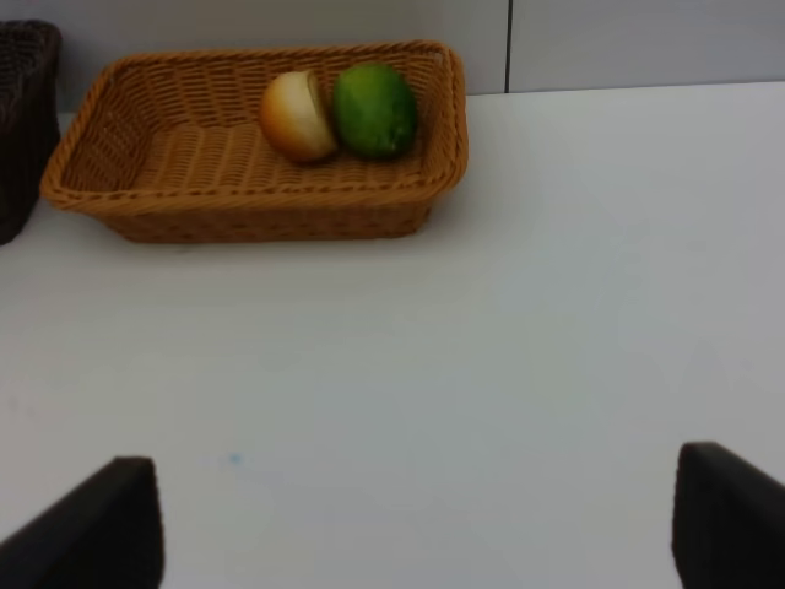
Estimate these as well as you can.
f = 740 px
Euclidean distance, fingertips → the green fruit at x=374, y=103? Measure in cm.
Approximately 43.7 centimeters
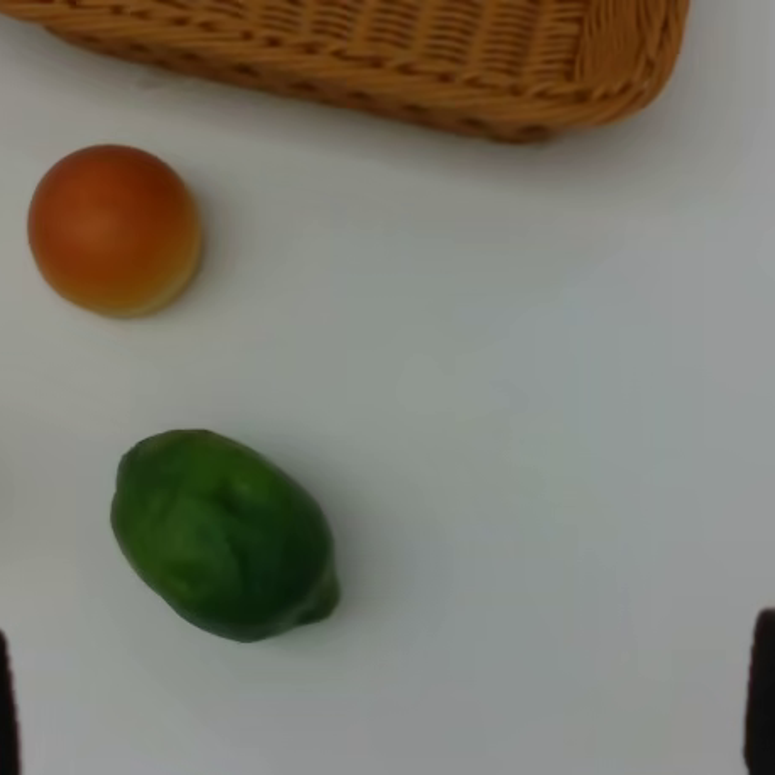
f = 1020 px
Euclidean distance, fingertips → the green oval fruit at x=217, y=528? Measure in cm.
Approximately 20.6 centimeters
